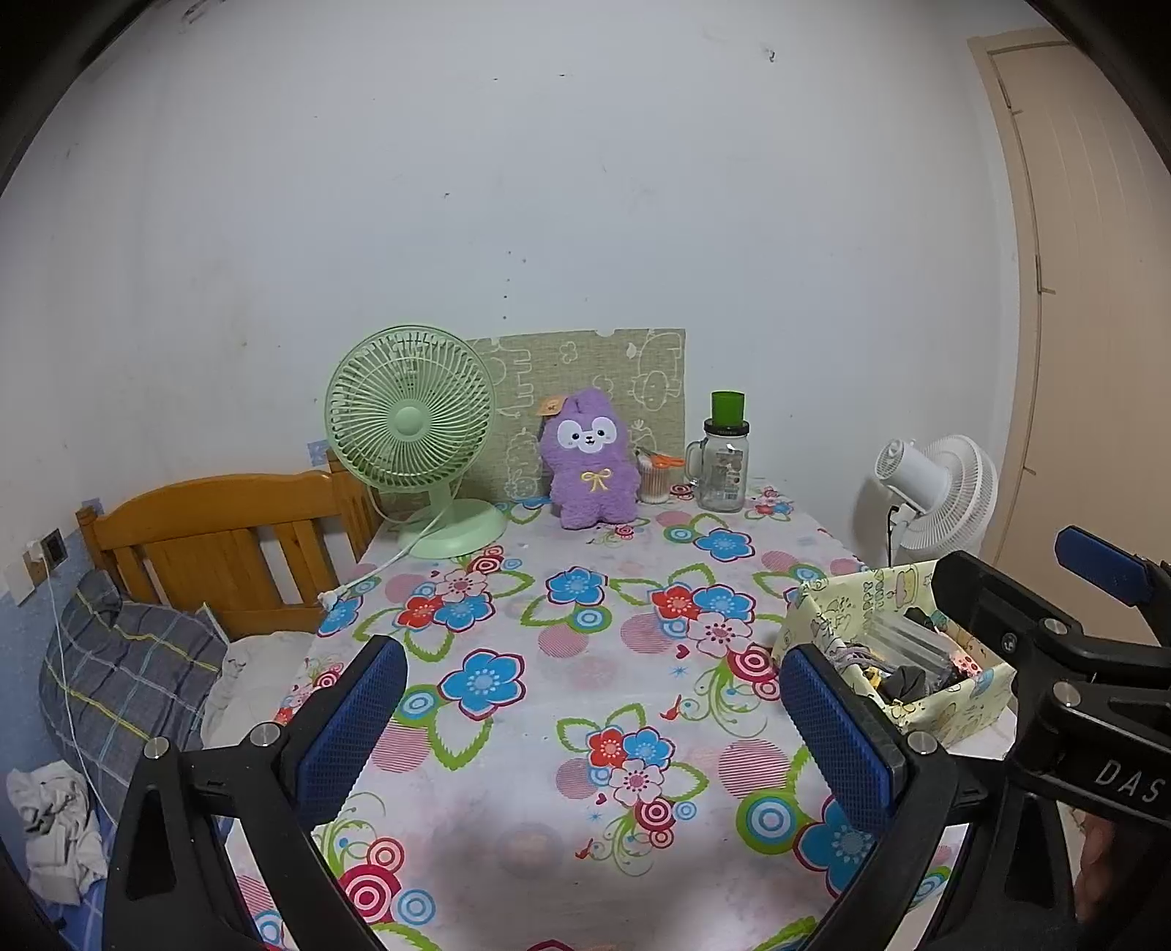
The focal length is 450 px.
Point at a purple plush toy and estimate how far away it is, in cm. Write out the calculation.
Location: (588, 469)
Edges: (548, 470), (632, 449)
Span in the image = √((632 − 548)² + (470 − 449)²) = 87 px
Real span ≈ 13.5 cm
Depth = focal length × real span / span in the image = 450 × 13.5 / 87 = 69.8 cm
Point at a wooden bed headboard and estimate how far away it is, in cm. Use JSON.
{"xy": [220, 542], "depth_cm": 69.7}
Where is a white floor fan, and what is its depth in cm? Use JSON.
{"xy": [936, 498], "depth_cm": 71.3}
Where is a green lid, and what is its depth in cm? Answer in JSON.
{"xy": [728, 409], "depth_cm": 65.0}
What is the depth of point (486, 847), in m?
0.24
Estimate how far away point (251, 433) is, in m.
0.67
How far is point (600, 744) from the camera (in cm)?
33.2
